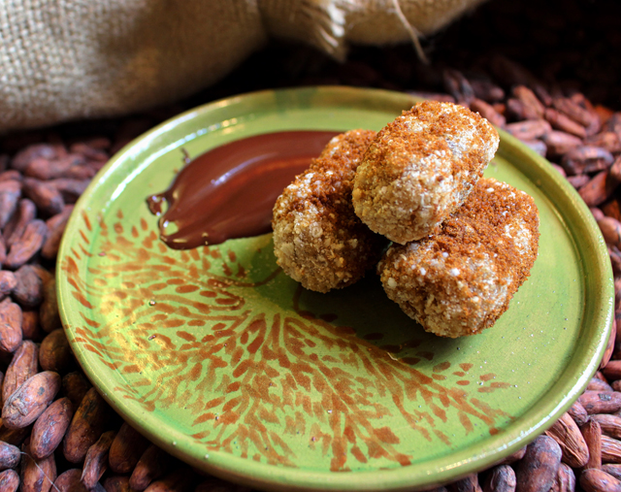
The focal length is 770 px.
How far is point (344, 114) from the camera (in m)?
0.308
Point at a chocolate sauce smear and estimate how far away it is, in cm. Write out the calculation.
Location: (234, 187)
Opposite edges: (160, 232), (337, 133)
Size in the image = √((337 − 160)² + (232 − 133)²) = 203 px
Real size ≈ 7.2 cm
Depth = focal length × real size ÷ size in the image = 770 × 7.2 ÷ 203 = 27.3 cm
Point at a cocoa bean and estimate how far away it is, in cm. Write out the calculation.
Location: (85, 426)
Opposite edges: (70, 461), (99, 394)
Size in the image = √((99 − 70)² + (461 − 394)²) = 73 px
Real size ≈ 2.1 cm
Depth = focal length × real size ÷ size in the image = 770 × 2.1 ÷ 73 = 22.2 cm
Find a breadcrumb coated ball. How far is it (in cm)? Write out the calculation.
Location: (326, 219)
Opposite edges: (314, 289), (338, 136)
Size in the image = √((338 − 314)² + (289 − 136)²) = 155 px
Real size ≈ 4.6 cm
Depth = focal length × real size ÷ size in the image = 770 × 4.6 ÷ 155 = 22.9 cm
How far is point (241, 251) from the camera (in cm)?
25.8
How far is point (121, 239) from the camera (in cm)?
26.5
